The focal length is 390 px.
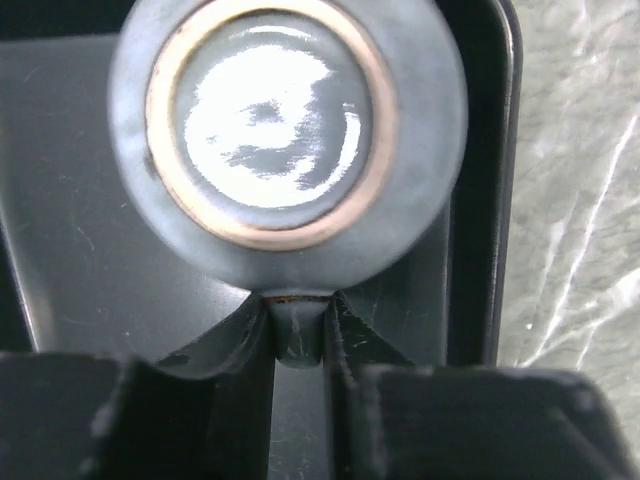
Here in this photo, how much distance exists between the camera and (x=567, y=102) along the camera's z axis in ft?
0.519

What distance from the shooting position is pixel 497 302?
15.8 cm

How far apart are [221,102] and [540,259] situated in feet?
0.505

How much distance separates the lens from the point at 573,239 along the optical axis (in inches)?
6.81

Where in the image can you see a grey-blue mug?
(291, 131)

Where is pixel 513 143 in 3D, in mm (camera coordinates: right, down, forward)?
(72, -36, 143)

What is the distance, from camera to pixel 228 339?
8.9 centimetres

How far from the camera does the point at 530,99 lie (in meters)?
0.159

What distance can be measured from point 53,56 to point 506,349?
243mm

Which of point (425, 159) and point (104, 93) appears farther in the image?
point (104, 93)

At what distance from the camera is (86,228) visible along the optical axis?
18.3 cm

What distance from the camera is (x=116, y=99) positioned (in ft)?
0.332

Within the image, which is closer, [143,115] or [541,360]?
[143,115]

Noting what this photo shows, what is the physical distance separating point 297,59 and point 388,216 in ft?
0.148

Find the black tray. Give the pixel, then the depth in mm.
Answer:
(81, 251), 187 mm

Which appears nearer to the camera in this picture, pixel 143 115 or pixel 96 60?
pixel 143 115

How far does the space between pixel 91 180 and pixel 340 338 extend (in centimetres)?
14.8

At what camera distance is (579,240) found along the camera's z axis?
0.173 meters

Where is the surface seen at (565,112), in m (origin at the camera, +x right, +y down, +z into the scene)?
(0.102, -0.053, 0.159)
